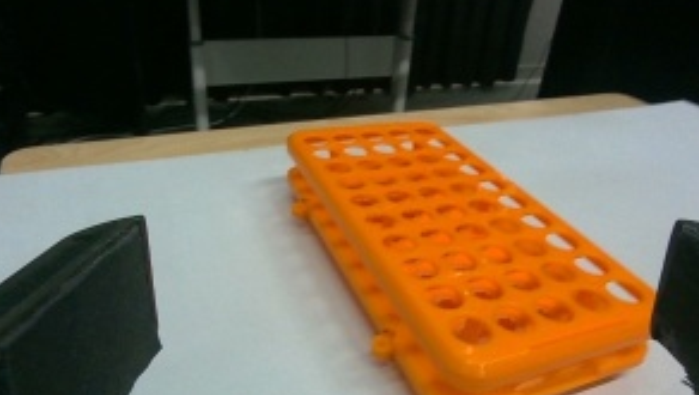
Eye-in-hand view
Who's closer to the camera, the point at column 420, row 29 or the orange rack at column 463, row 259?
The orange rack at column 463, row 259
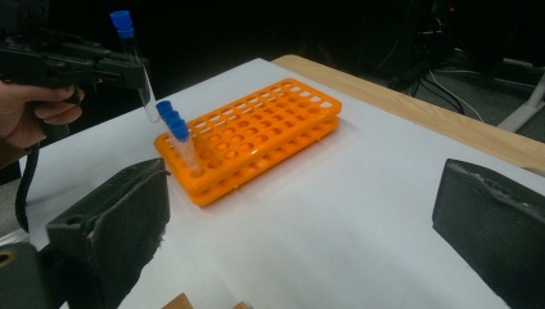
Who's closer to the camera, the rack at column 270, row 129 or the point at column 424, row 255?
The point at column 424, row 255
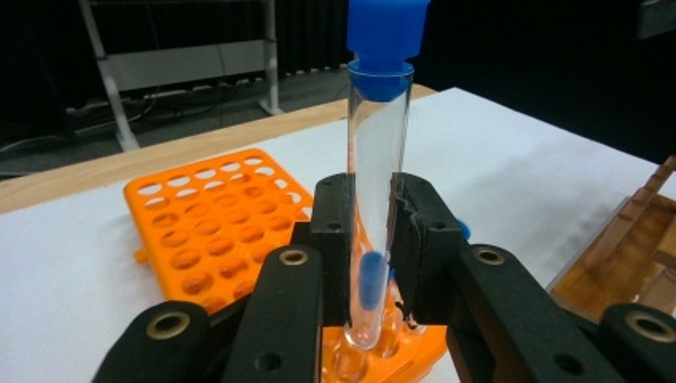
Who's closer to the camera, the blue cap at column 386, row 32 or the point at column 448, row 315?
The blue cap at column 386, row 32
